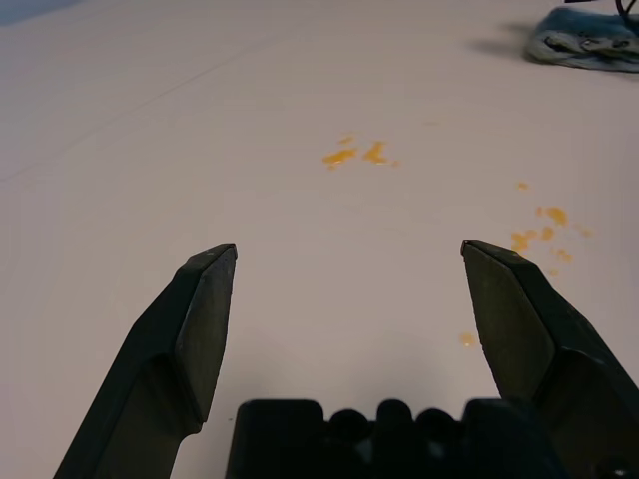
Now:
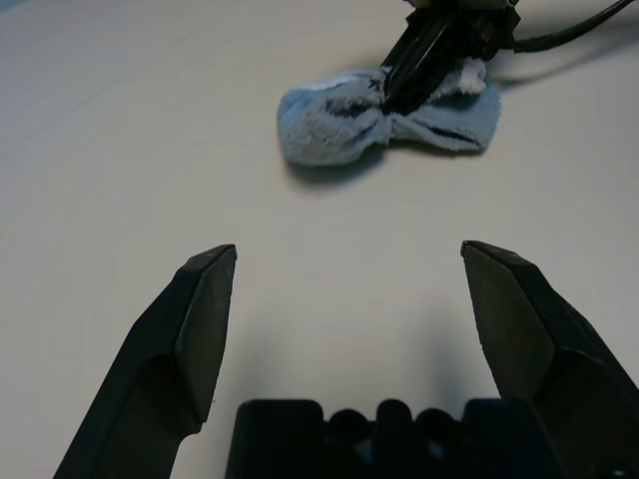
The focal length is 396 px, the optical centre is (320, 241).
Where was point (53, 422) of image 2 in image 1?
[25, 430]
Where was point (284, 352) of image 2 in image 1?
[262, 376]
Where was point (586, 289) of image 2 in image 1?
hidden
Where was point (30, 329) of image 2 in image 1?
[7, 334]
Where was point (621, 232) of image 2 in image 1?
[572, 288]
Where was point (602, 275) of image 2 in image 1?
hidden
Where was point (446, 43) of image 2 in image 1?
moved
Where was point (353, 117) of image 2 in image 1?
moved
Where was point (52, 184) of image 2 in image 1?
[40, 189]
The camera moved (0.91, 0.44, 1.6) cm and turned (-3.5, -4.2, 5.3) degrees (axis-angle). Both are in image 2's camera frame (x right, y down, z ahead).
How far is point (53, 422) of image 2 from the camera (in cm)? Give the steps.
Match in image 1: (25, 430)
Lens distortion: small
With the camera's turn undone = (25, 430) rotated by (3.5, 4.2, -5.3) degrees = (91, 416)
Parallax in x = 91 - 53 = 38 px
Pixels from centre = 91 - 320 = -229 px
Depth = (focal length * move right - pixels from centre * move ahead) / parallax = (396 * 0.91 - (-229) * 1.6) / 38 = (360.36 - (-366.4)) / 38 = 726.76 / 38 = 19.1 cm
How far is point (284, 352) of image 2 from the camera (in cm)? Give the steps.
Match in image 1: (262, 376)
Lens distortion: small
With the camera's turn undone = (262, 376) rotated by (3.5, 4.2, -5.3) degrees = (303, 352)
Parallax in x = 303 - 284 = 19 px
Pixels from centre = 303 - 320 = -17 px
Depth = (focal length * move right - pixels from centre * move ahead) / parallax = (396 * 0.91 - (-17) * 1.6) / 19 = (360.36 - (-27.2)) / 19 = 387.56 / 19 = 20.4 cm
